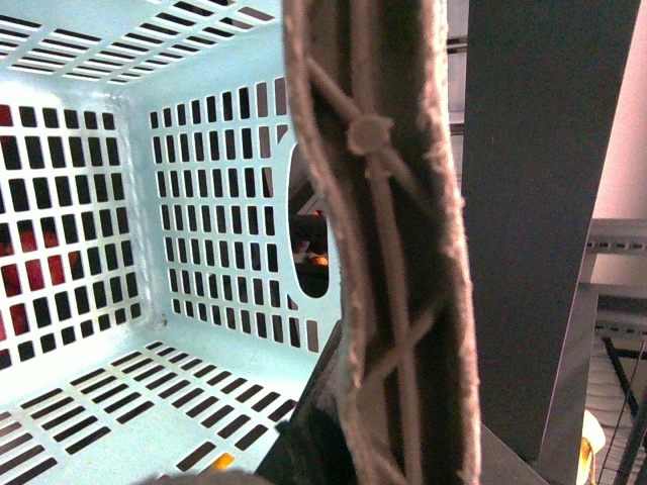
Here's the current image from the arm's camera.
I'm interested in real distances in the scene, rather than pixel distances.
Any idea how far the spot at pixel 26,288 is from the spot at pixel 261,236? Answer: 6.3 in.
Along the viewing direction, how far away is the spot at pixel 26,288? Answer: 10.5 in.
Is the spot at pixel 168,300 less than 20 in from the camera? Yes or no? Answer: Yes.
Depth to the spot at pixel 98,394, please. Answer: 10.8 in.
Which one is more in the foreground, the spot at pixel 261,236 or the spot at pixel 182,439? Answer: The spot at pixel 182,439.
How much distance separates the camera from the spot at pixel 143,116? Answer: 12.3 in.
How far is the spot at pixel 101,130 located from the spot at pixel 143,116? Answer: 1.3 in.
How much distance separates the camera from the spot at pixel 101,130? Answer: 11.7 in.
